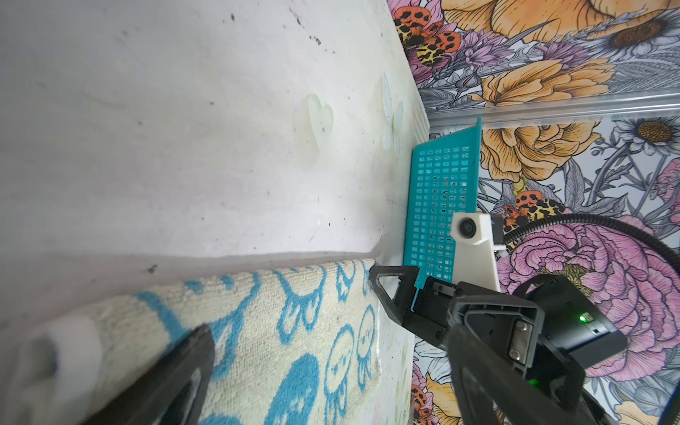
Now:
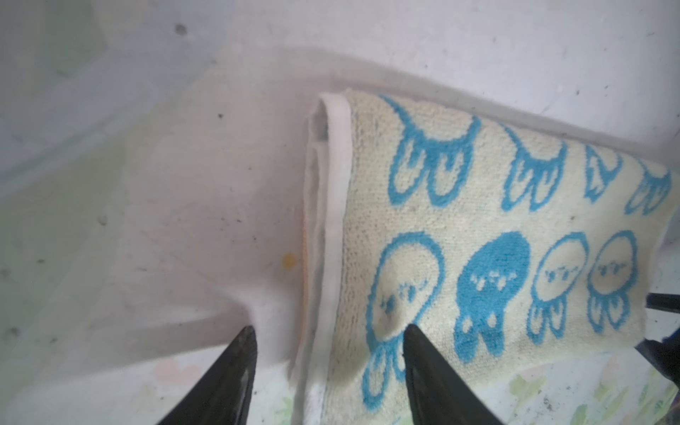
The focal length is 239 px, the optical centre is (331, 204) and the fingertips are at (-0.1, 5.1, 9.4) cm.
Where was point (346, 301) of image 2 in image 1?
out of view
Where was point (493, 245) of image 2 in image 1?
[288, 379]
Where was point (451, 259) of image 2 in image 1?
[250, 421]
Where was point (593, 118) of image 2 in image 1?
[340, 240]
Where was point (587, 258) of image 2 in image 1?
[354, 339]
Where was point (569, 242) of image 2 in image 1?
[341, 336]
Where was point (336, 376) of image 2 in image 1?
out of view
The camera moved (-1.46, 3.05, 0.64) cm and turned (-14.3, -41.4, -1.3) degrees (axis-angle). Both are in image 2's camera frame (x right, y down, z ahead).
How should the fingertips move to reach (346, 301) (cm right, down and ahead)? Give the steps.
Match in image 1: out of view, so can't triangulate
Depth ≈ 8.9 cm
Right of the camera ≈ 0.5 cm
Down from the camera ≈ 3.4 cm
Offset = (right, down, depth) - fingertips = (0.5, 3.4, 8.9) - (-0.1, 5.1, 9.4) = (0.6, -1.7, -0.5) cm
Between the fingers? maybe
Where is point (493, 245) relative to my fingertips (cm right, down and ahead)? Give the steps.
Match in image 1: (288, 379)
Lens distortion: small, but non-square pixels can throw off triangulation
Depth ≈ 11.2 cm
Right of the camera = (x - centre x) * depth / focal length = (493 - 331) * 11.2 / 239 = 7.6 cm
Down from the camera = (y - centre y) * depth / focal length = (245 - 204) * 11.2 / 239 = 1.9 cm
Offset = (right, down, depth) - fingertips = (7.6, 1.9, 11.2) - (-0.1, 5.1, 9.4) = (7.7, -3.2, 1.8) cm
Between the fingers? no
